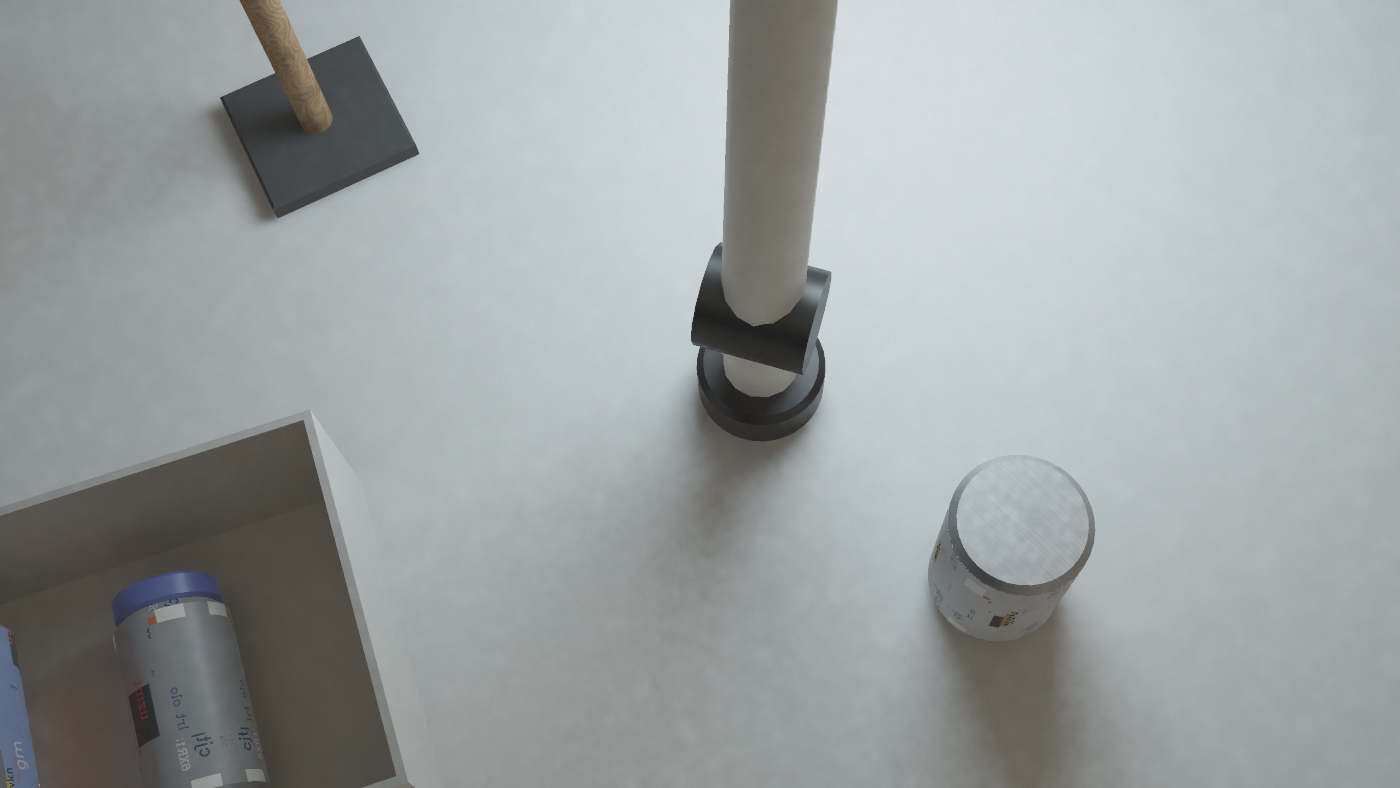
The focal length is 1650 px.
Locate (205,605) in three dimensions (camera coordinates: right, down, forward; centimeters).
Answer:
(-26.5, 11.3, 88.3)

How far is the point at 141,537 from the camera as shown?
3.011 ft

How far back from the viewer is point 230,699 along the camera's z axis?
865 millimetres

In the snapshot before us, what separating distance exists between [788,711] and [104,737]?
0.378 meters

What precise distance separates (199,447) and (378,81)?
0.306m

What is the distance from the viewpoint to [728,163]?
29.52 inches

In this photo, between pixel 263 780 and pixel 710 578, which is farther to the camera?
pixel 710 578

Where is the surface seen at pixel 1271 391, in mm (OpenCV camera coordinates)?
(335, -1, 965)

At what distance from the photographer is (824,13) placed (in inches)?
25.45

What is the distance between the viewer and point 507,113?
1.050 m

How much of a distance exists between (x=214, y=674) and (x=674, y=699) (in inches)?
9.69

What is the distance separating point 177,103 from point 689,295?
35.9 cm

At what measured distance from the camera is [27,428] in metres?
0.981

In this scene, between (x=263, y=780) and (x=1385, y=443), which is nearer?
(x=263, y=780)

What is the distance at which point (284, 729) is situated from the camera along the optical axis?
90.7cm

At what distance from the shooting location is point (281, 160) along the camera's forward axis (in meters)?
1.026

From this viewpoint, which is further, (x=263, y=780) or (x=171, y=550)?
(x=171, y=550)

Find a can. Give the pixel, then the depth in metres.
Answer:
[1010,547], 0.822 metres
